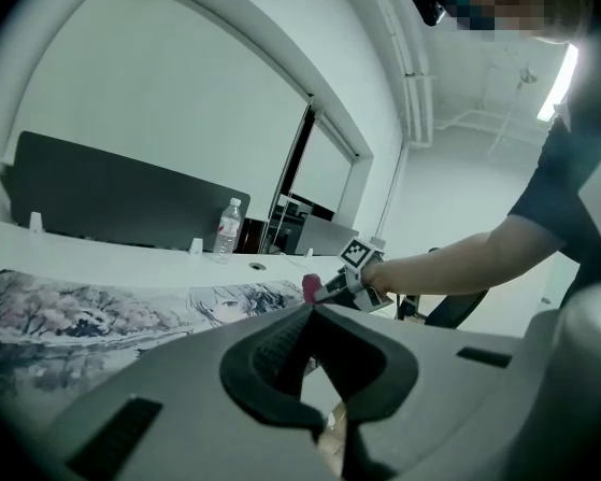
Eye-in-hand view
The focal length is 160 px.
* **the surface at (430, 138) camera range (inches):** 72.1
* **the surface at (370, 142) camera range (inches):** 50.2
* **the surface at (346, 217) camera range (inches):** 61.2
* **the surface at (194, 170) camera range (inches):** 23.1
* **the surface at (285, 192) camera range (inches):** 42.5
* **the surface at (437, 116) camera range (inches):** 69.8
